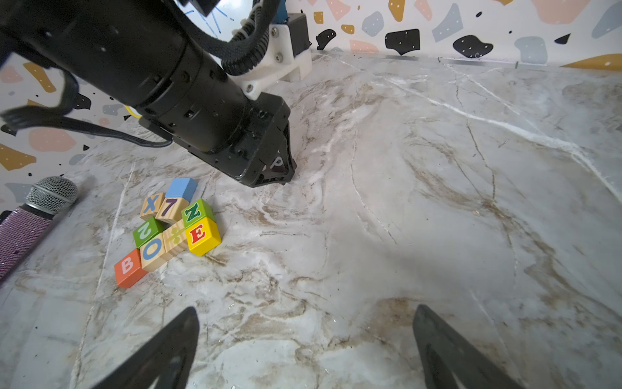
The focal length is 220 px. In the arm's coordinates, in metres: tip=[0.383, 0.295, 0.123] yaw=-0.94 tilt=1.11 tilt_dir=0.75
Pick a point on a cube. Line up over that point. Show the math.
Cube: pixel (152, 227)
Where the gripper would land: (338, 339)
Gap right in the picture ~ -0.219 m
Gap up in the picture ~ 0.110 m
Picture right, in the arm's axes = (cos(yaw), sin(yaw)) = (cos(-0.94), sin(-0.94)) = (0.590, -0.808)
Picture up, in the arm's axes = (-sin(yaw), cos(yaw)) = (0.808, 0.590)
Move = gap right * picture right + gap up * picture up = -0.219 * (0.590, -0.808) + 0.110 * (0.808, 0.590) = (-0.040, 0.242) m
New position = tip + move = (0.383, 0.295) + (-0.040, 0.242) = (0.343, 0.537) m
Distance to move = sqrt((-0.040)**2 + 0.242**2) = 0.245 m
Lined up before the move (within 0.02 m)? 0.245 >= 0.02, so no
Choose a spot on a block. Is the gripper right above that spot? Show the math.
Block: pixel (128, 269)
Where the gripper would land: (338, 339)
Gap right in the picture ~ -0.230 m
Gap up in the picture ~ 0.064 m
Picture right, in the arm's axes = (cos(yaw), sin(yaw)) = (cos(-0.94), sin(-0.94)) = (0.590, -0.808)
Picture up, in the arm's axes = (-sin(yaw), cos(yaw)) = (0.808, 0.590)
Move = gap right * picture right + gap up * picture up = -0.230 * (0.590, -0.808) + 0.064 * (0.808, 0.590) = (-0.084, 0.224) m
New position = tip + move = (0.383, 0.295) + (-0.084, 0.224) = (0.299, 0.519) m
Distance to move = sqrt((-0.084)**2 + 0.224**2) = 0.239 m
Lined up (within 0.02 m)? 0.239 >= 0.02, so no
